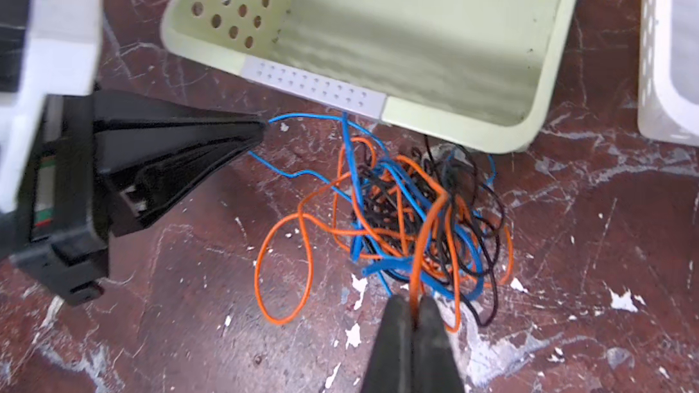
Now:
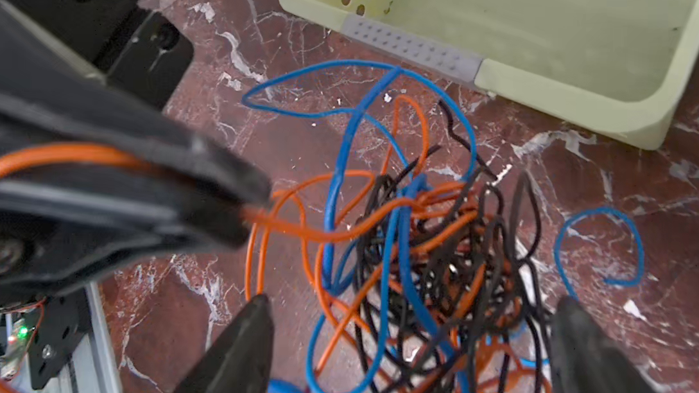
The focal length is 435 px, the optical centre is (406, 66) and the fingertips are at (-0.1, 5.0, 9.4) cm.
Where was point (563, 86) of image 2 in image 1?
[458, 117]
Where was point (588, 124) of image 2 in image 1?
[481, 148]
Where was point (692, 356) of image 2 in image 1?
[562, 312]
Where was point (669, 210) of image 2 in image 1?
[537, 199]
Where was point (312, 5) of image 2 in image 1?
[206, 48]
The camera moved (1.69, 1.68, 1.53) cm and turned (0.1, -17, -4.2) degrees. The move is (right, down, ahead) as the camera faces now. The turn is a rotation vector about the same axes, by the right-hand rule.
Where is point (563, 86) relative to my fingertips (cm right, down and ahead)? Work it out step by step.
Same point in image 1: (458, 117)
Lens distortion: small
With the camera's turn undone = (458, 117) rotated by (-0.1, 17, 4.2) degrees = (593, 131)
Shift in y = 131 − 86 = 45 px
Pixels from centre = 131 − 66 = 65 px
Depth = (focal length × move down − pixels from centre × move ahead) / shift = (435 × 1.68 − 65 × 1.53) / 45 = (730.8 − 99.45) / 45 = 631.35 / 45 = 14.0 cm
Right of the camera = (x − centre x) × depth / focal length = (563 − 406) × 14.0 / 435 = 5.1 cm
Down from the camera = (y − centre y) × depth / focal length = (86 − 66) × 14.0 / 435 = 0.6 cm
From the fingertips = (right, down, depth) − fingertips = (5.1, 0.6, 14.0) − (-0.1, 5.0, 9.4) = (5.2, -4.4, 4.6) cm
If I closed now, would that point be between the fingertips? no
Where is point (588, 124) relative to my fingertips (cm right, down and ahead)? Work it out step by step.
Same point in image 1: (481, 148)
Lens distortion: small
With the camera's turn undone = (481, 148) rotated by (-0.1, 17, 4.2) degrees = (618, 168)
Shift in y = 168 − 124 = 44 px
Pixels from centre = 168 − 66 = 102 px
Depth = (focal length × move down − pixels from centre × move ahead) / shift = (435 × 1.68 − 102 × 1.53) / 44 = (730.8 − 156.06) / 44 = 574.74 / 44 = 13.1 cm
Right of the camera = (x − centre x) × depth / focal length = (588 − 406) × 13.1 / 435 = 5.5 cm
Down from the camera = (y − centre y) × depth / focal length = (124 − 66) × 13.1 / 435 = 1.7 cm
From the fingertips = (right, down, depth) − fingertips = (5.5, 1.7, 13.1) − (-0.1, 5.0, 9.4) = (5.6, -3.3, 3.7) cm
If I closed now, would that point be between the fingertips? no
